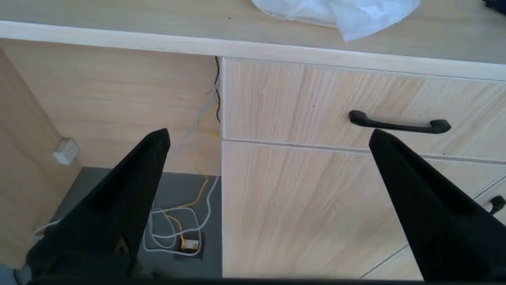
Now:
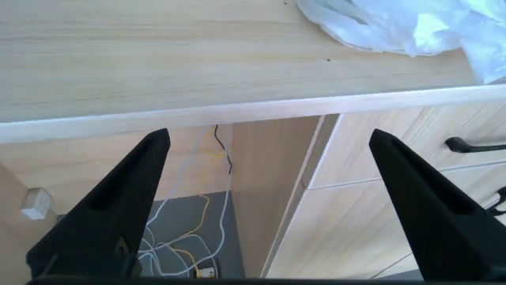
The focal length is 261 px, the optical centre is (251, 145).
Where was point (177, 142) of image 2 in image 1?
[181, 117]
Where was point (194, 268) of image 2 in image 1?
[180, 236]
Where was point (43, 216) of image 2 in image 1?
[68, 162]
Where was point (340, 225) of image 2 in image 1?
[276, 196]
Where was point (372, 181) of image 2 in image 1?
[290, 146]
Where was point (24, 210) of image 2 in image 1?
[54, 153]
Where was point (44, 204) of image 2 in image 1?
[71, 153]
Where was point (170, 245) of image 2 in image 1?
[165, 212]
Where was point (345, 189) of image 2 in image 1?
[263, 151]
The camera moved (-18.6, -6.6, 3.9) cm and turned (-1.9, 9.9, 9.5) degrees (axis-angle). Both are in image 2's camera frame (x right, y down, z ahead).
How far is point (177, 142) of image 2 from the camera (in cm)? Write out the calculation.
In image 1: (181, 117)
Lens distortion: small
With the camera's turn undone = (181, 117) rotated by (1.9, -9.9, -9.5) degrees = (125, 123)
Parallax in x = 125 - 177 = -52 px
Pixels from centre = 125 - 251 = -126 px
Depth = (focal length · move right - pixels from centre · move ahead) / parallax = (261 · (-18.6) - (-126) · 3.9) / (-52) = (-4854.6 - (-491.4)) / (-52) = -4363.2 / (-52) = 83.9 cm
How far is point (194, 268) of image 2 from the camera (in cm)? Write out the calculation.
In image 1: (180, 236)
Lens distortion: small
With the camera's turn undone = (180, 236) rotated by (1.9, -9.9, -9.5) degrees = (147, 246)
Parallax in x = 147 - 194 = -47 px
Pixels from centre = 147 - 251 = -104 px
Depth = (focal length · move right - pixels from centre · move ahead) / parallax = (261 · (-18.6) - (-104) · 3.9) / (-47) = (-4854.6 - (-405.6)) / (-47) = -4449 / (-47) = 94.7 cm
